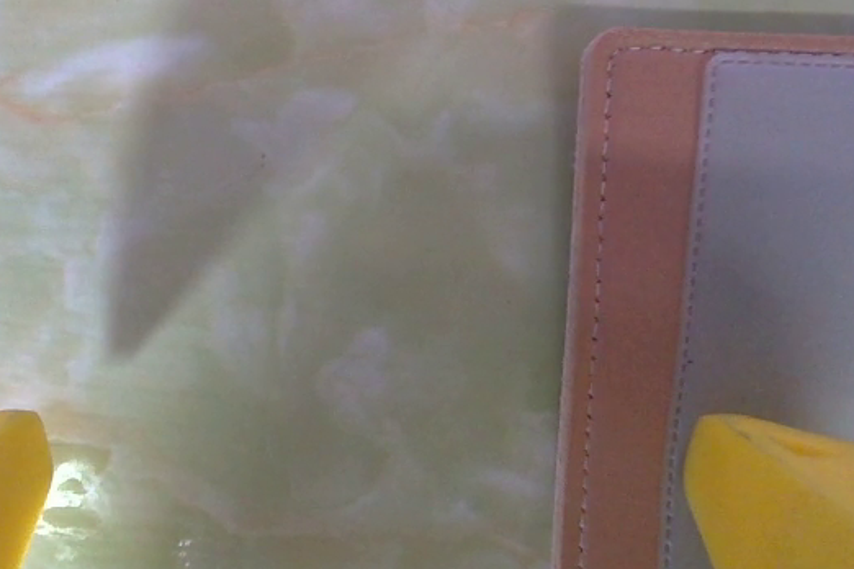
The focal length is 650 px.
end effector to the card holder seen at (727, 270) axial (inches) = 0.5
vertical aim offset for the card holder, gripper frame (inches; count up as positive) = 0.6
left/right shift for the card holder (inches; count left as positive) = -2.2
